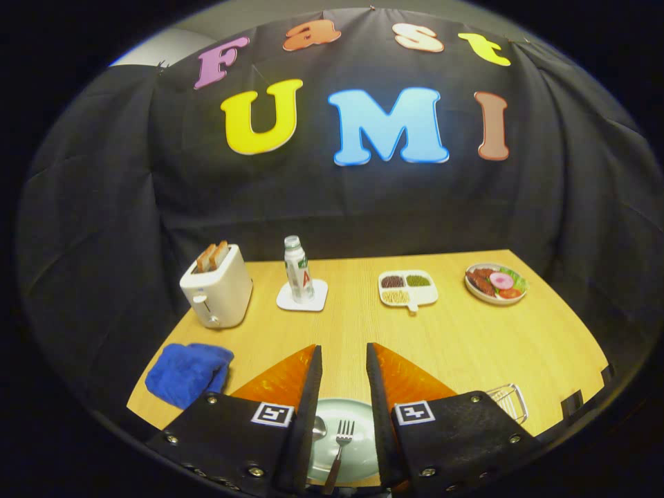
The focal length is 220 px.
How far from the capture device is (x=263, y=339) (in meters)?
0.435

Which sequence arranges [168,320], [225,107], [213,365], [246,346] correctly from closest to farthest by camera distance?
1. [213,365]
2. [246,346]
3. [225,107]
4. [168,320]

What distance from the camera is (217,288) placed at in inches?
15.59

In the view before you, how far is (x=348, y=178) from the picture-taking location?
1.975ft

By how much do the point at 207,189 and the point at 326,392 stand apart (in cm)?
71.6

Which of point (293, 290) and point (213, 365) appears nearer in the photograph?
point (213, 365)

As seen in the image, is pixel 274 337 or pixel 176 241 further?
pixel 176 241

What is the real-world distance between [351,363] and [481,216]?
66.5 centimetres

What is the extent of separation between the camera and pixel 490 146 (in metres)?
0.513

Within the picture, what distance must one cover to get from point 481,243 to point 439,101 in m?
0.587

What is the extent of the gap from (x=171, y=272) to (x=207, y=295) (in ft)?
1.811

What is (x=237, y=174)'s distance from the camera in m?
0.601

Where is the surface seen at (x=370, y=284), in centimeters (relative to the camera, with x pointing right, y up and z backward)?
(10.6, -11.4, -60.7)

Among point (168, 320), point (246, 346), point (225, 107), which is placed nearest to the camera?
point (246, 346)

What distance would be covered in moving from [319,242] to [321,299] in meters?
0.223

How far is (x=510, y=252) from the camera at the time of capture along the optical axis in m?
0.672

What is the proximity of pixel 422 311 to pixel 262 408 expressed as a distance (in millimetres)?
499

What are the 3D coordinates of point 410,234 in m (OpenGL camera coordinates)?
(0.248, 0.052, -0.677)

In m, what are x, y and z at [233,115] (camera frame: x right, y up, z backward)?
(-0.310, 0.462, -0.507)

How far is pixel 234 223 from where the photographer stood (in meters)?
0.675

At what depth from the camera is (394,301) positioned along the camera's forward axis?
0.516 m

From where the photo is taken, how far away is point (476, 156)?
1.768 ft
